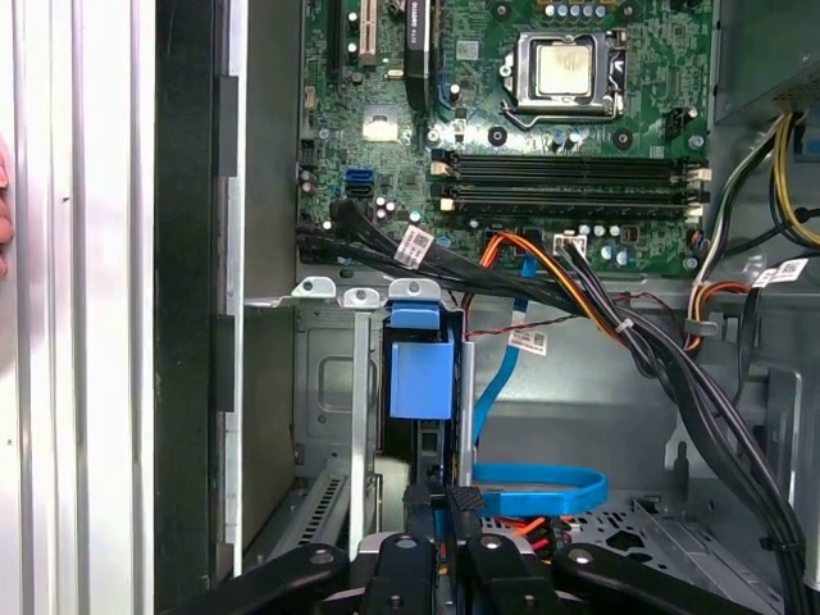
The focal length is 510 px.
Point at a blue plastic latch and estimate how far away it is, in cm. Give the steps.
Location: (423, 368)
Opposite edges: (420, 417), (423, 343)
Size in the image = √((423 - 420)² + (417 - 343)²) = 74 px
Actual size ≈ 2.6 cm
Distance = focal length · actual size / size in the image = 510 · 2.6 / 74 = 17.9 cm
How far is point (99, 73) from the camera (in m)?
0.335
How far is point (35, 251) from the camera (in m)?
0.343
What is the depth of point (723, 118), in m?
0.302
